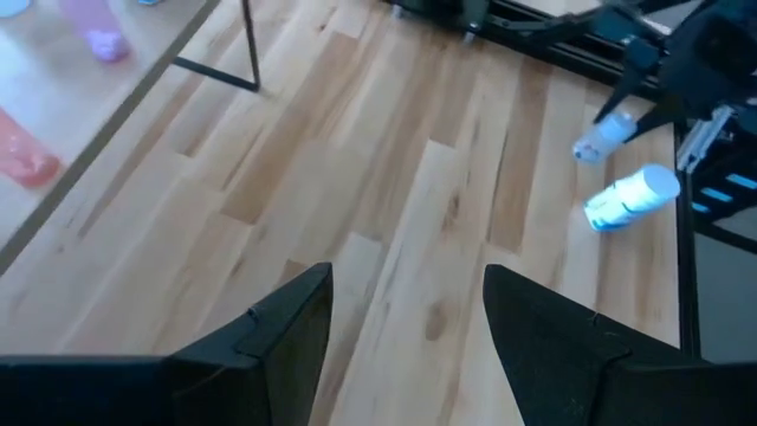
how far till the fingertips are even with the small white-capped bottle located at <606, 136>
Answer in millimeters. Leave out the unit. 322
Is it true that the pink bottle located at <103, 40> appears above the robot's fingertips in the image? yes
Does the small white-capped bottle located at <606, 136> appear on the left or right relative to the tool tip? right
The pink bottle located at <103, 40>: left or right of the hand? left
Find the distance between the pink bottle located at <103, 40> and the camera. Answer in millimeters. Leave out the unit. 243
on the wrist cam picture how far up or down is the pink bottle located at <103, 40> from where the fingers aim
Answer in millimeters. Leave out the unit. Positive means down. -78
